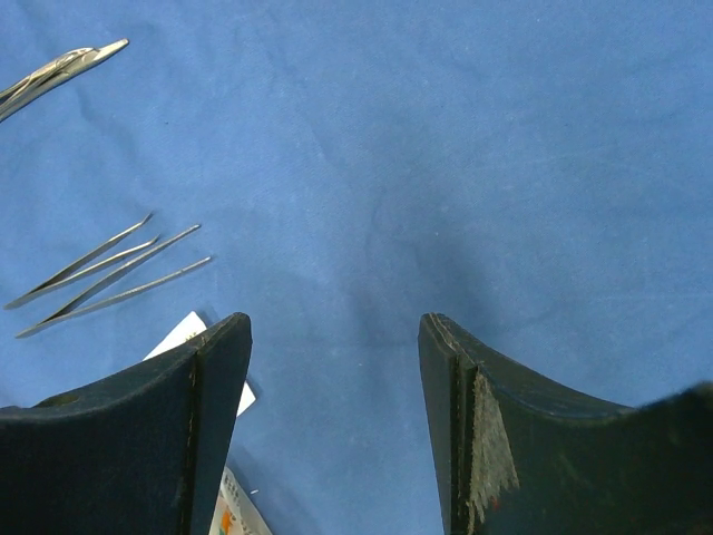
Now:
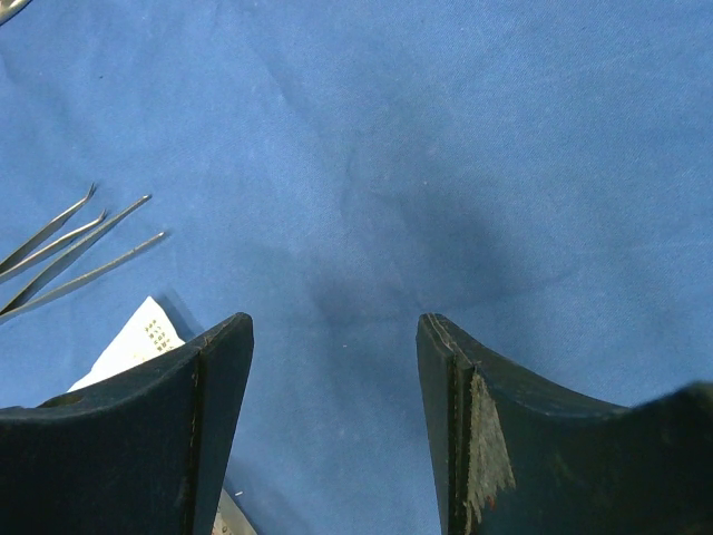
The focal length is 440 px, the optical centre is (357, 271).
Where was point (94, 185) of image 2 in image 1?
[150, 212]
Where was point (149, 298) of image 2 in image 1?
[192, 312]
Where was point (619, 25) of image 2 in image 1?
[594, 125]
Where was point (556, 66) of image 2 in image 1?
[545, 151]
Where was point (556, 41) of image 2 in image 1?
[545, 132]
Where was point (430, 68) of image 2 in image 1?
[446, 143]
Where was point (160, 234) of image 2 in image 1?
[207, 259]
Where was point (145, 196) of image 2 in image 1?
[195, 225]
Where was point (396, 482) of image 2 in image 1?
[396, 485]
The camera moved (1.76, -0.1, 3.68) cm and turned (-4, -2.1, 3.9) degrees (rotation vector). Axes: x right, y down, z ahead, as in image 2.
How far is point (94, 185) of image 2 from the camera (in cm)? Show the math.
In image 1: (150, 212)
Lens distortion: small
With the camera's turn undone = (150, 212) rotated by (4, 2.1, -3.9) degrees = (163, 195)
Parallax in x = 163 - 94 = 69 px
Pixels from centre = 163 - 357 = -194 px
Depth = (focal length × move right - pixels from centre × move ahead) / parallax = (440 × 1.76 - (-194) × 3.68) / 69 = (774.4 - (-713.92)) / 69 = 1488.32 / 69 = 21.6 cm
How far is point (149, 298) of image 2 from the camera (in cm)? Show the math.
In image 1: (192, 312)
Lens distortion: small
With the camera's turn undone = (192, 312) rotated by (4, 2.1, -3.9) degrees = (213, 291)
Parallax in x = 213 - 149 = 64 px
Pixels from centre = 213 - 357 = -144 px
Depth = (focal length × move right - pixels from centre × move ahead) / parallax = (440 × 1.76 - (-144) × 3.68) / 64 = (774.4 - (-529.92)) / 64 = 1304.32 / 64 = 20.4 cm
